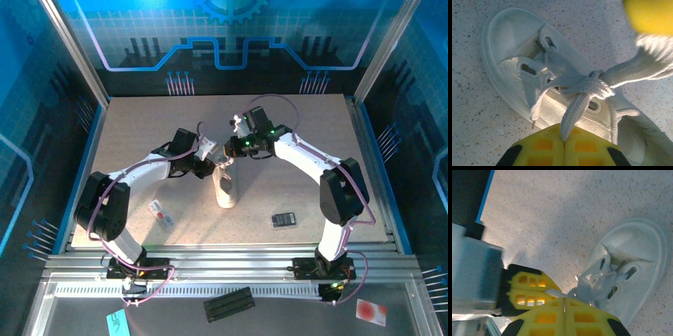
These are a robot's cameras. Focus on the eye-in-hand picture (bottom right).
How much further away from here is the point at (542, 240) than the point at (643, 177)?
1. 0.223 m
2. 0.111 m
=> 2. 0.111 m
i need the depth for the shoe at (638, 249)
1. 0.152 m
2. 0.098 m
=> 1. 0.152 m
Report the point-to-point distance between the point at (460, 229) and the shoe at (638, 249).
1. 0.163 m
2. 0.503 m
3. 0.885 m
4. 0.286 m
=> 1. 0.163 m
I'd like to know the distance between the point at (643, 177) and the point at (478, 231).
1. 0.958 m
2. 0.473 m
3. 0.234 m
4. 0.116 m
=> 3. 0.234 m
